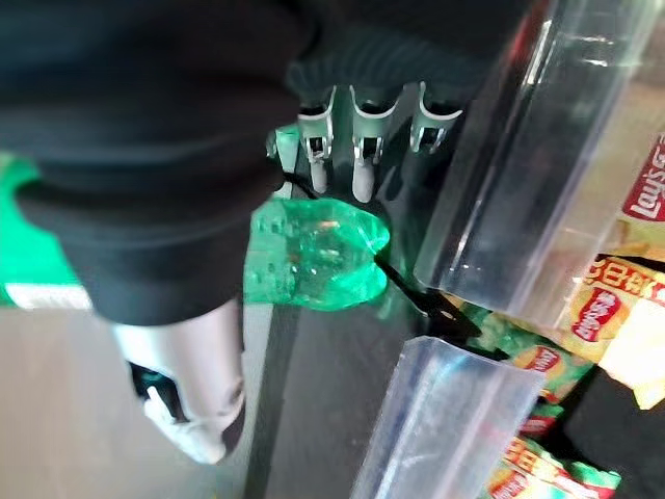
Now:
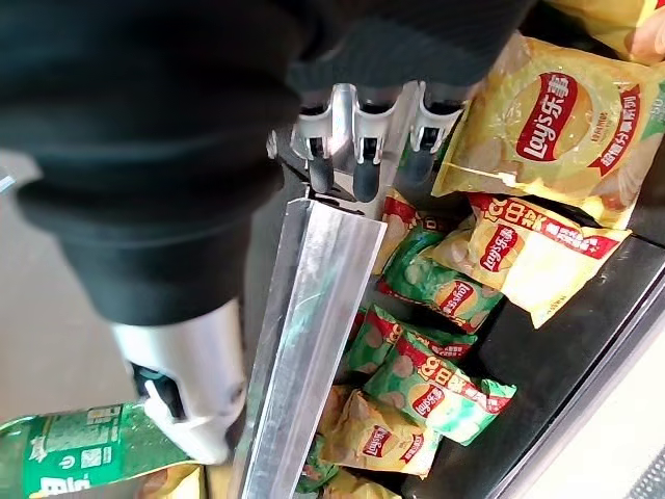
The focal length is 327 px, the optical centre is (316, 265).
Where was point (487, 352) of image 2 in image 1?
[576, 429]
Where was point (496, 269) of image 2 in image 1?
[592, 339]
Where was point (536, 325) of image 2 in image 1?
[644, 406]
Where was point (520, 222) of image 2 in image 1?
[623, 287]
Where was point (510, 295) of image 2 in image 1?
[609, 369]
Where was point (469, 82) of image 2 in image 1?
on the gripper
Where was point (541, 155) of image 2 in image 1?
[653, 214]
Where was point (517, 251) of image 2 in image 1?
[621, 319]
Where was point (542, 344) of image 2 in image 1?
[650, 430]
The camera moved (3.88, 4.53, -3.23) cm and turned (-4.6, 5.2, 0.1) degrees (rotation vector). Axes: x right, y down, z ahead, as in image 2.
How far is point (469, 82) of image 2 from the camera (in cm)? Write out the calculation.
Match in image 1: it moves with the camera, so can't triangulate
Depth by eye ≈ 8.0 cm
